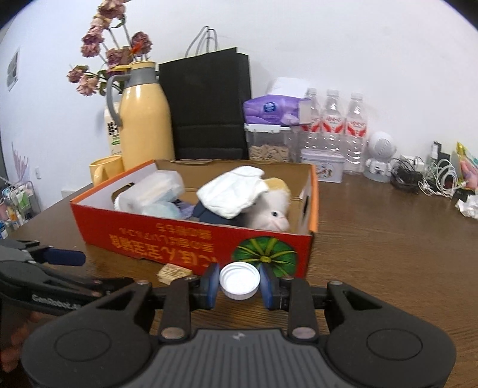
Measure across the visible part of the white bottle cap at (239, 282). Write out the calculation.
Physical size ≈ 2.4 cm
Endpoints: (239, 261), (239, 300)
Apparent size = 300 − 261 = 39 px
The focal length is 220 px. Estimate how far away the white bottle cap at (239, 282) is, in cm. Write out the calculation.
Depth = focal length × physical size / apparent size = 220 × 2.4 / 39 = 13.5 cm
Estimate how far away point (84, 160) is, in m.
0.886
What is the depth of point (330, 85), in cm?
49.0
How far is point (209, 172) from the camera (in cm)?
42.1
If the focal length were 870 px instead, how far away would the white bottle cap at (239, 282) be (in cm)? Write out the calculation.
Depth = focal length × physical size / apparent size = 870 × 2.4 / 39 = 53.5 cm
